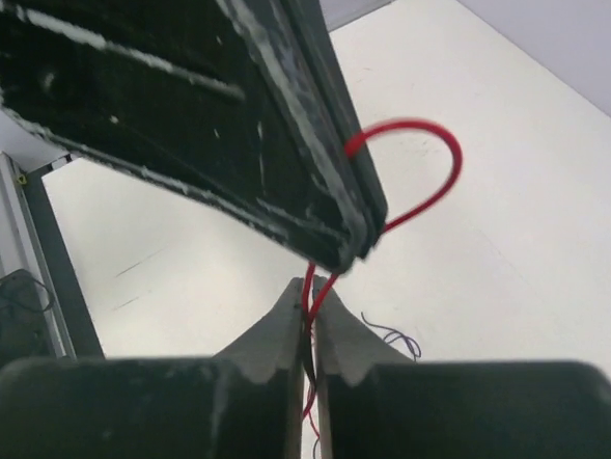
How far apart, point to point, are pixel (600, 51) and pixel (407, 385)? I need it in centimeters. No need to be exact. I'd say 64 centimeters.
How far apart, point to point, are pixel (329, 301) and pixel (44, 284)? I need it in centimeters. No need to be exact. I'd say 50 centimeters.
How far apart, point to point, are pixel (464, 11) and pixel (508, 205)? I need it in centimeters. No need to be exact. I'd say 36 centimeters.
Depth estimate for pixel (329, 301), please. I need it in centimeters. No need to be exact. That's 12 centimeters.
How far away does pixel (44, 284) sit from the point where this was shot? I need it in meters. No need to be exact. Pixel (44, 284) sits about 0.49 meters away.
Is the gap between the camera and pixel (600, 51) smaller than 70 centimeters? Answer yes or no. Yes.
